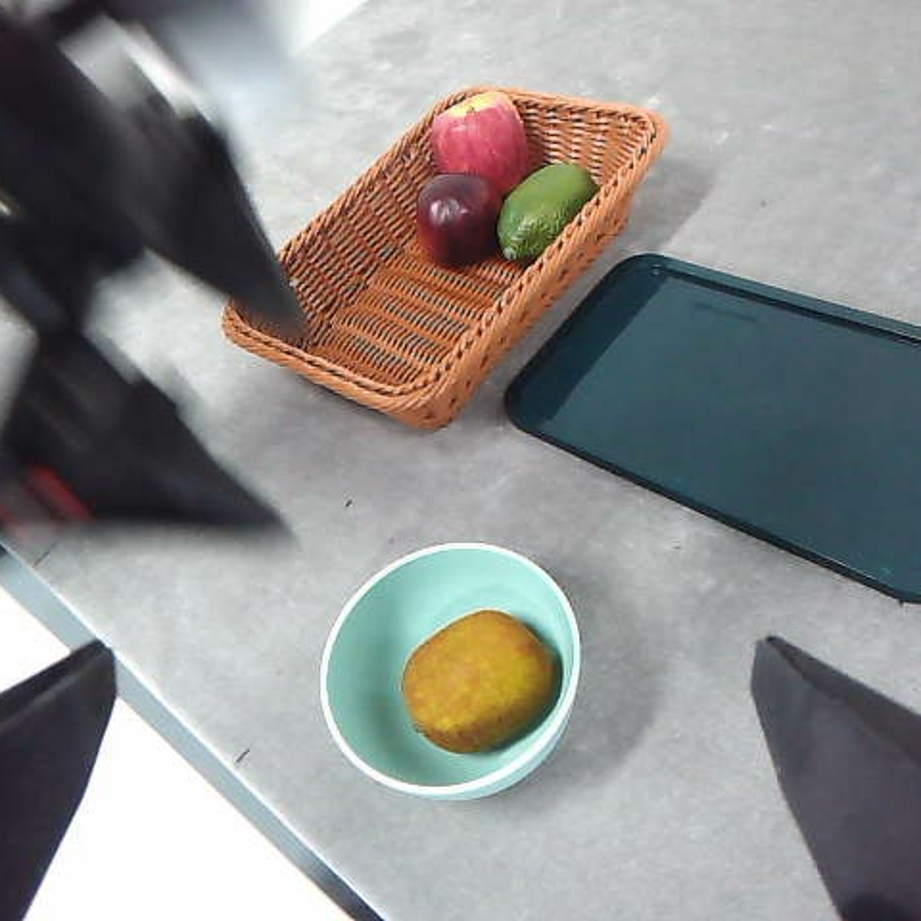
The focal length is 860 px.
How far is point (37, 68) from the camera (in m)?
0.190
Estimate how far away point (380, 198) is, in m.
0.635
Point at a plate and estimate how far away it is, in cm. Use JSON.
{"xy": [785, 421], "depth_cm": 47.7}
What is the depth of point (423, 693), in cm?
39.5
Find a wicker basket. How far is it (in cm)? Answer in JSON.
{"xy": [380, 327], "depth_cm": 60.8}
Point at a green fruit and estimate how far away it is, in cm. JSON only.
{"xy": [543, 210], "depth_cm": 55.9}
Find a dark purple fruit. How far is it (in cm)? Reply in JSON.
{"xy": [459, 213], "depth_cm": 58.0}
